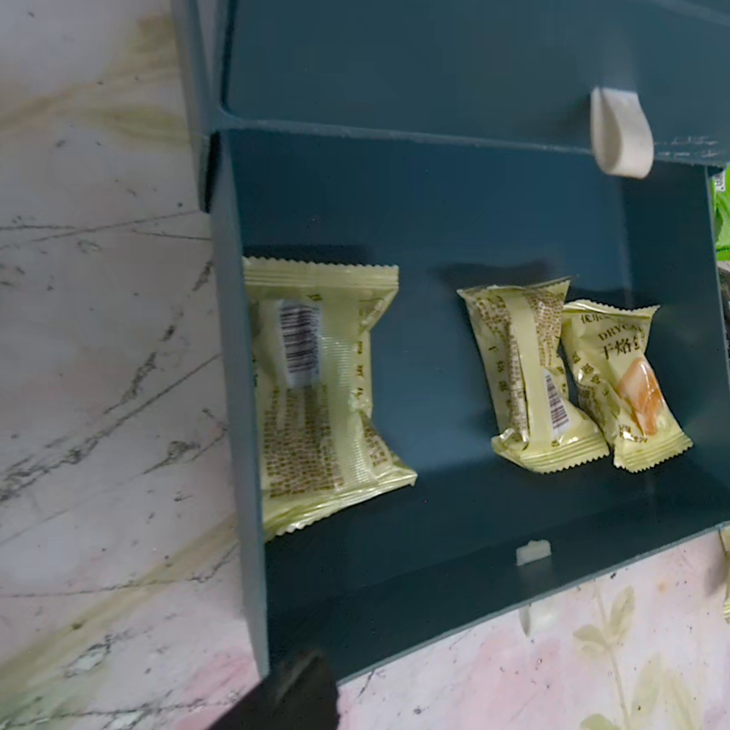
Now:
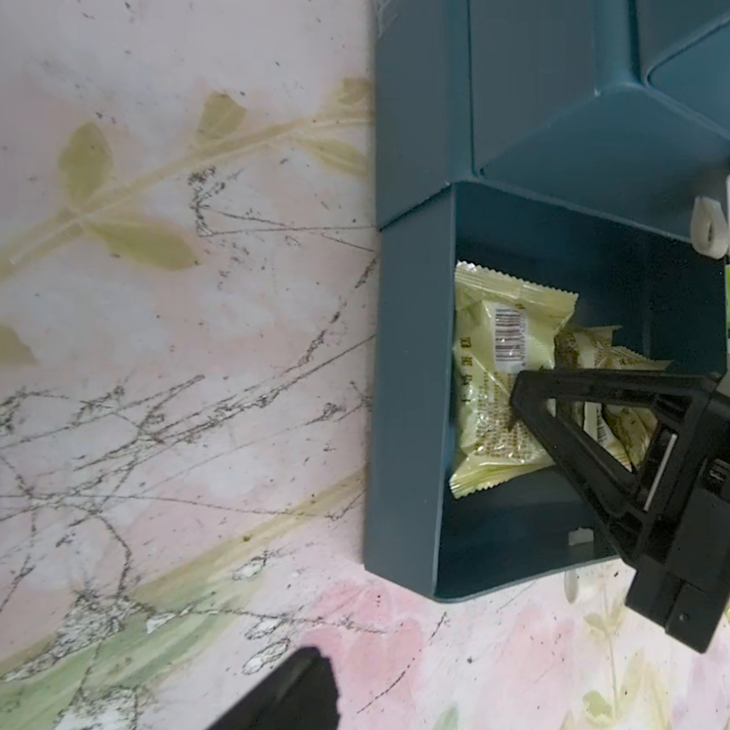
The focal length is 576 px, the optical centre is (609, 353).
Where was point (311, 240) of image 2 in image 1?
[119, 241]
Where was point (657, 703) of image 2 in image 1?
[682, 712]
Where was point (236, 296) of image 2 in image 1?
[15, 330]
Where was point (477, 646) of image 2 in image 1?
[427, 693]
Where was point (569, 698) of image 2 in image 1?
[561, 728]
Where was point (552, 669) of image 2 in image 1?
[533, 699]
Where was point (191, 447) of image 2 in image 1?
out of view
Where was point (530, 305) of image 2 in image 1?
moved
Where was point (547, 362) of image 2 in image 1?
moved
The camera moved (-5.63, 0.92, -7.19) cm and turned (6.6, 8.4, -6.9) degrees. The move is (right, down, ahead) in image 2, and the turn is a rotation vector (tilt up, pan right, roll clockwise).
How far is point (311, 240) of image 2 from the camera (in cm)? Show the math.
Same point in image 1: (119, 241)
Lens distortion: small, but non-square pixels can throw off triangulation
Depth ≈ 23.4 cm
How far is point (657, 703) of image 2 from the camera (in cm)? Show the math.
Same point in image 1: (682, 712)
Lens distortion: small, but non-square pixels can throw off triangulation
Depth ≈ 34.7 cm
